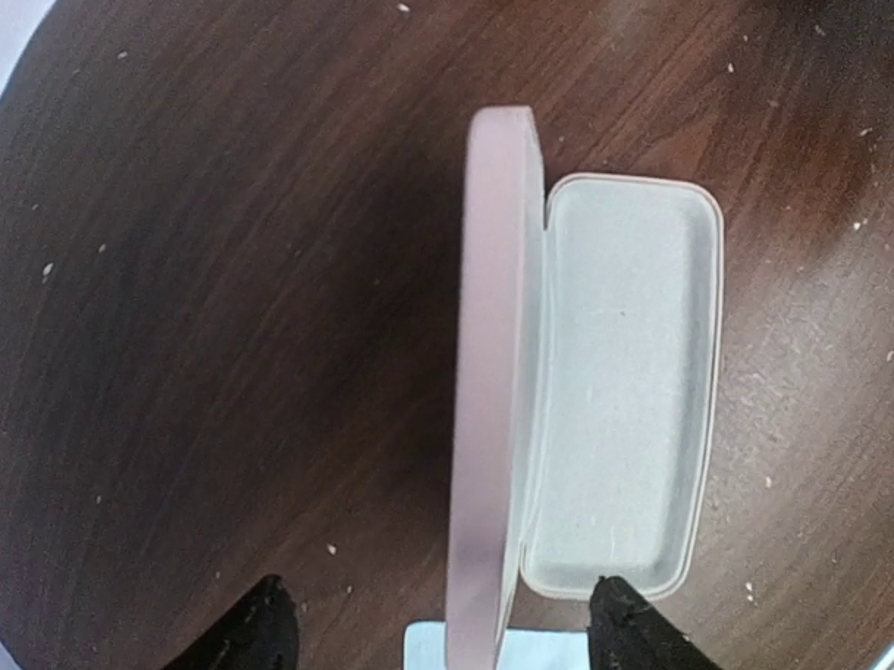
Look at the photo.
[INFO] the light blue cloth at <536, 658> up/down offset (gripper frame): 0.123 meters down
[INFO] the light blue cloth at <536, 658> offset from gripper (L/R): 0.044 meters right
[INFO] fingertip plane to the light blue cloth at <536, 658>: 0.056 meters
